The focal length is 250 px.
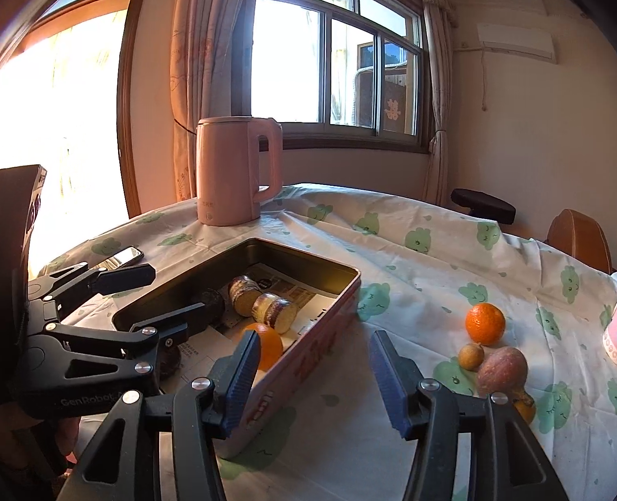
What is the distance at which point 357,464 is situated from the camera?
0.360 ft

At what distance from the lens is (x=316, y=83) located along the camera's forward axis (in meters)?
1.303

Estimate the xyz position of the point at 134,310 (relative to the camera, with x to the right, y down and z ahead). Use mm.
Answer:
(-160, 52, 183)

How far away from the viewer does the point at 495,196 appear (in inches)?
72.44

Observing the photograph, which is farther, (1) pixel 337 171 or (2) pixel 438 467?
(1) pixel 337 171

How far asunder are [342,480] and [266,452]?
5.2 cm

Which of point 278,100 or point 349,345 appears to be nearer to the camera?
point 349,345

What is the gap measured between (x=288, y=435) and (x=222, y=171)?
430 millimetres

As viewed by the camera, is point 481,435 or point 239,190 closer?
point 481,435

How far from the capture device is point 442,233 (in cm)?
35.7

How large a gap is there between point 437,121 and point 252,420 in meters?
2.438

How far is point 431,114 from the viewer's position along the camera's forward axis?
1.834 m

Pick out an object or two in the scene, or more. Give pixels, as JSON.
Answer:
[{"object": "papers", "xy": [294, 293]}]

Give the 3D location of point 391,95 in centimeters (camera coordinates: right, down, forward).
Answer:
(67.7, -131.6, 170.9)

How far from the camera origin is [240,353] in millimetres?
95

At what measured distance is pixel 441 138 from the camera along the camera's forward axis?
187.1 cm

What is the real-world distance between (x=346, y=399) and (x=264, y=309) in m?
0.101

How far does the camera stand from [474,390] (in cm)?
14.9
